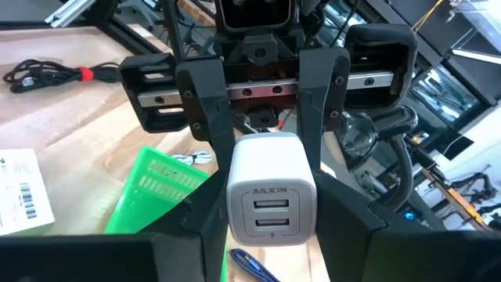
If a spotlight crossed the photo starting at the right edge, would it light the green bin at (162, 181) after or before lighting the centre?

after

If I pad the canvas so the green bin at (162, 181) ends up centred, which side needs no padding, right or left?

right

